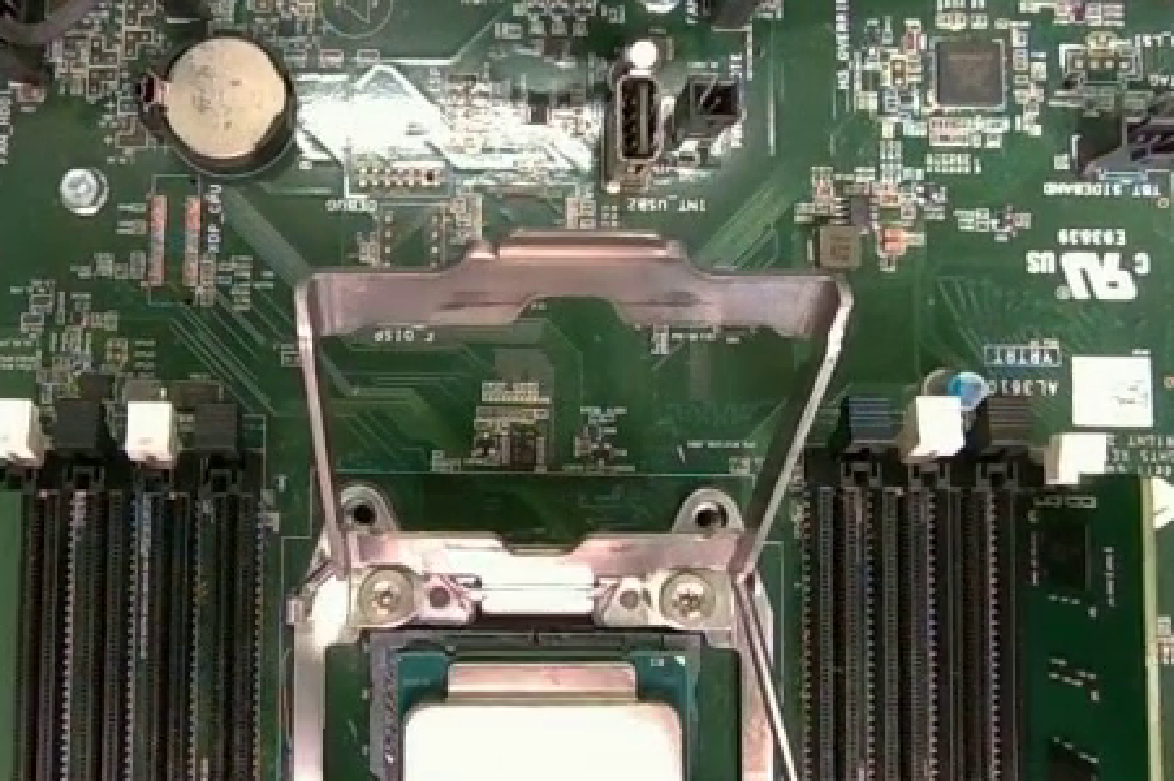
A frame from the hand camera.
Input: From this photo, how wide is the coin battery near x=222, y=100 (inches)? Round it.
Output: 1 inch
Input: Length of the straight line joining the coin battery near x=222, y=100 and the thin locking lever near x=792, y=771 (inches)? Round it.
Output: 5 inches
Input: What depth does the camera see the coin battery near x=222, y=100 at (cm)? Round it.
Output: 16 centimetres
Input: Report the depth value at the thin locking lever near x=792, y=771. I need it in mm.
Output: 152 millimetres
